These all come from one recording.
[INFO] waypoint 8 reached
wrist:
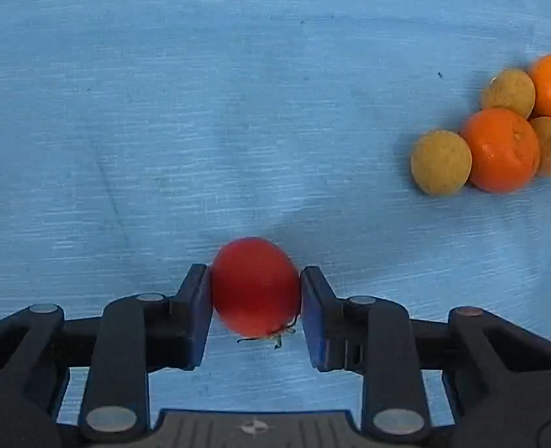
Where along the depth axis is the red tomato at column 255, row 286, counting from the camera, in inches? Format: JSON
{"estimate_in": 5.5}
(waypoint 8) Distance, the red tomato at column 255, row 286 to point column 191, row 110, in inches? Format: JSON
{"estimate_in": 3.0}
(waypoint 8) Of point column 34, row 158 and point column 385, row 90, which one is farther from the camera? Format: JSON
{"estimate": "point column 385, row 90"}
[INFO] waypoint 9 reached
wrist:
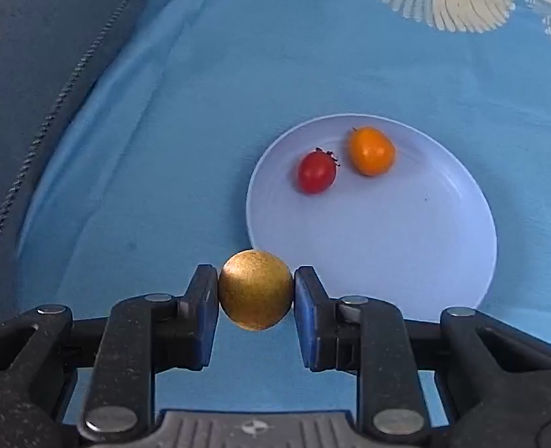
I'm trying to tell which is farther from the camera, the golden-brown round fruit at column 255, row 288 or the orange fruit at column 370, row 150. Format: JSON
{"estimate": "orange fruit"}
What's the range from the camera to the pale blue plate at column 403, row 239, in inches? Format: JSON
{"estimate_in": 14.7}
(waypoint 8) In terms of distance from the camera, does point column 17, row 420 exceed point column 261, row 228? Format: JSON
{"estimate": false}
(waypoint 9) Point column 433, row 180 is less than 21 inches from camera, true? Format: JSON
{"estimate": true}
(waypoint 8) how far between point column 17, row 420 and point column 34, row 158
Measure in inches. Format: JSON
{"estimate_in": 5.0}
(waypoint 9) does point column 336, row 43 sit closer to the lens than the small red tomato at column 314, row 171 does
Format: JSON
{"estimate": false}
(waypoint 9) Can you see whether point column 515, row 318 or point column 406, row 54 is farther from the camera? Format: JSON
{"estimate": "point column 406, row 54"}
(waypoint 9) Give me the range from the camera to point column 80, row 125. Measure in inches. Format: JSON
{"estimate_in": 14.3}
